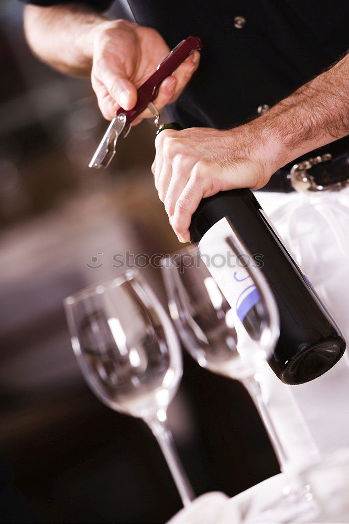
Of the wine glass near (230, 327) and the silver metal object near (109, 142), the one nearer the lens is the wine glass.
Of the corkscrew near (142, 102) and the wine bottle near (283, 279), the one in front from the camera's view is the wine bottle.
The vector from the wine glass near (230, 327) to the wine bottle near (283, 279) has a length of seven centimetres.
From the lens, the point at (310, 390) is about ninety centimetres away.
The image puts the point at (163, 144) at a depth of eighty-three centimetres.
The distance between the lens and the point at (248, 375) is seventy-two centimetres.
Measured from the camera, the point at (237, 349) is seventy-three centimetres away.
